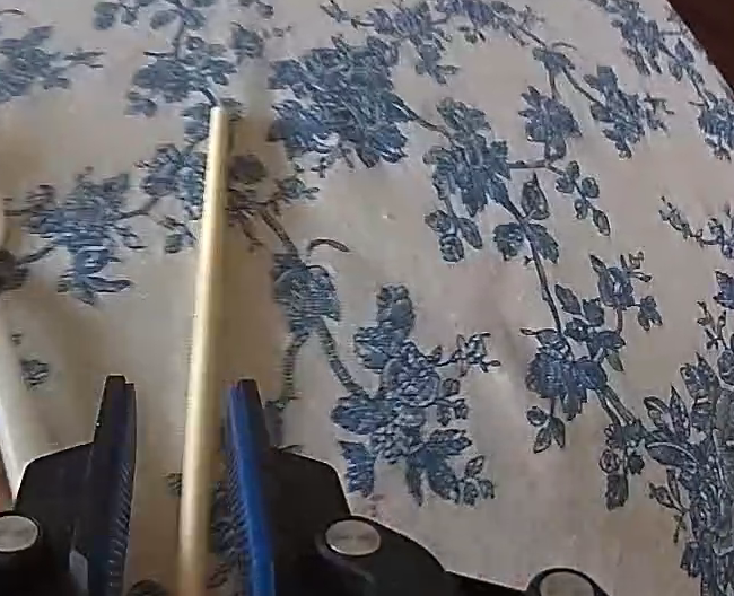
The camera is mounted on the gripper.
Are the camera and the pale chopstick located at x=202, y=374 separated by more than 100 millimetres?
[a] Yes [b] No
[a]
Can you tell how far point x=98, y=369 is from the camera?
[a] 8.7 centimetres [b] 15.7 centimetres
[b]
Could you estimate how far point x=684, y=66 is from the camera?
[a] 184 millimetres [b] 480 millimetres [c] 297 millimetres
[c]
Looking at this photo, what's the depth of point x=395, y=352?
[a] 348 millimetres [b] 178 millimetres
[b]
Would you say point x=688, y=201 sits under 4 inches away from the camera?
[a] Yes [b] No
[b]
